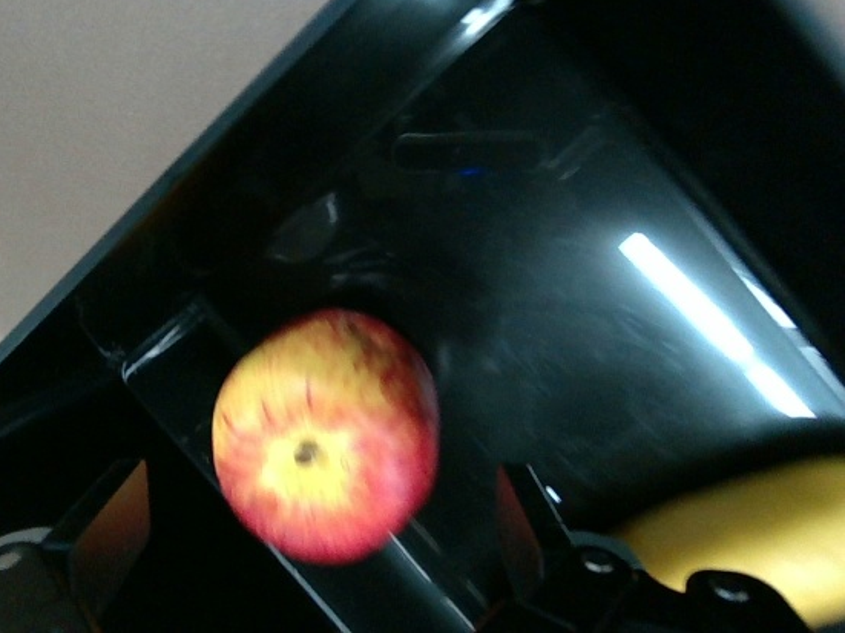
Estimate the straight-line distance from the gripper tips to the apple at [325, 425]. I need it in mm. approximately 22 millimetres
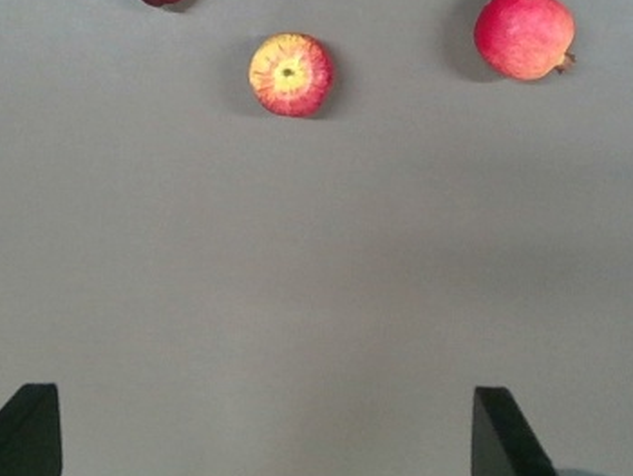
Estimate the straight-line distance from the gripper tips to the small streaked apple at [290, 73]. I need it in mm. approximately 426 millimetres
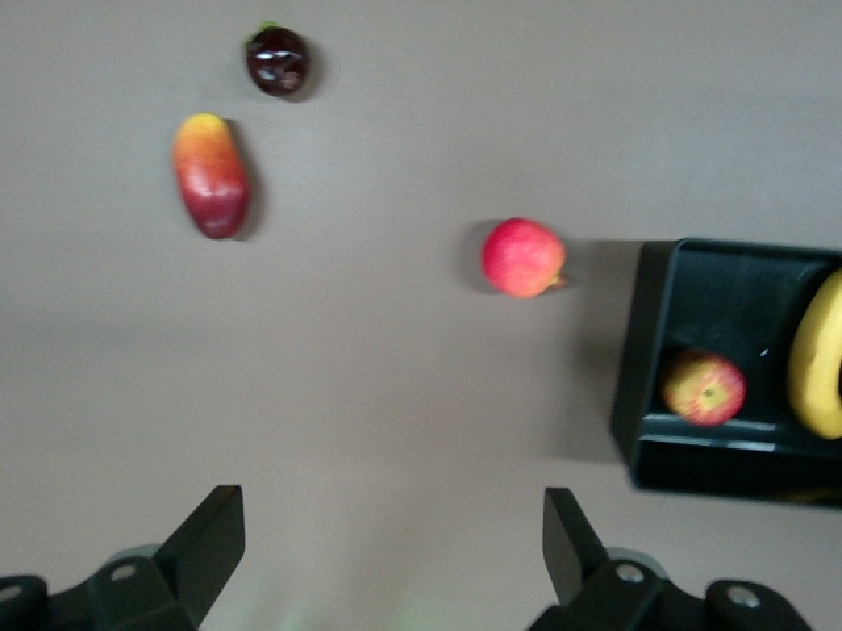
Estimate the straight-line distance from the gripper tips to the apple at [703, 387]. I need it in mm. approximately 423 millimetres
